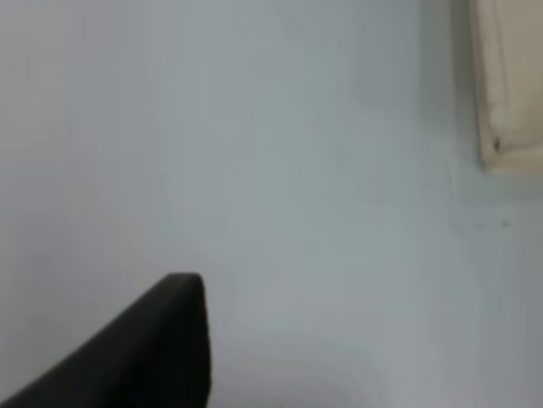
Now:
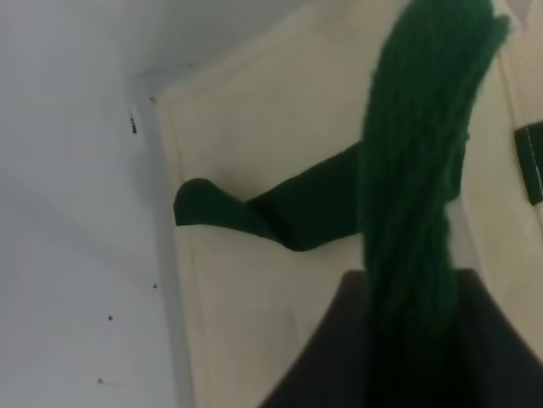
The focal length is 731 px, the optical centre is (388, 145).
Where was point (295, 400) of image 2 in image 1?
on the gripper
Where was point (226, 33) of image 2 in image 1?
out of view
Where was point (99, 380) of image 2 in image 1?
out of view
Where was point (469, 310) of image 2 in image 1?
on the gripper
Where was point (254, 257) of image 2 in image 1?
out of view
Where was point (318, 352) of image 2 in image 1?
on the gripper
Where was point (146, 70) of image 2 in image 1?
out of view
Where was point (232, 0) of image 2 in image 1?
out of view
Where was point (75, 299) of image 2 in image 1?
out of view
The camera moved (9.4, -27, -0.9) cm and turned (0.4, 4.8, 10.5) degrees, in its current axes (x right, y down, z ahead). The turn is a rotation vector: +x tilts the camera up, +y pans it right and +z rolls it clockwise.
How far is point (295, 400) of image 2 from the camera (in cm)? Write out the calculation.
Match in image 1: it moves with the camera, so can't triangulate
Estimated depth ≈ 8.4 cm
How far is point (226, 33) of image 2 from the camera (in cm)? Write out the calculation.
Match in image 1: out of view, so can't triangulate
Estimated depth ≈ 47.7 cm
